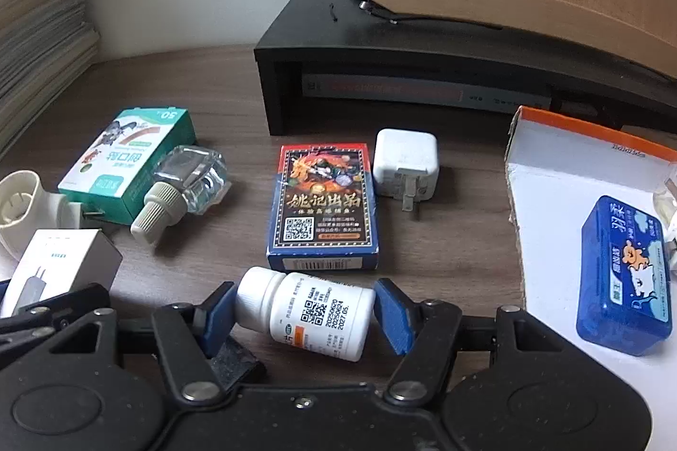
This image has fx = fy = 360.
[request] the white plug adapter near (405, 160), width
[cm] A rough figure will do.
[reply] 4 cm
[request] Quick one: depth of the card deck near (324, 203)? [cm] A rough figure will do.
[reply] 20 cm
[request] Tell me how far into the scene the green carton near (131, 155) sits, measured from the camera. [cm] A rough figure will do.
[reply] 23 cm
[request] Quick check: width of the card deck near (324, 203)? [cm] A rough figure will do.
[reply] 6 cm
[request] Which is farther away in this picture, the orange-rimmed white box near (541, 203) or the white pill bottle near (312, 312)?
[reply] The orange-rimmed white box
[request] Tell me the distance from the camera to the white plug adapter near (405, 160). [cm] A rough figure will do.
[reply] 21 cm
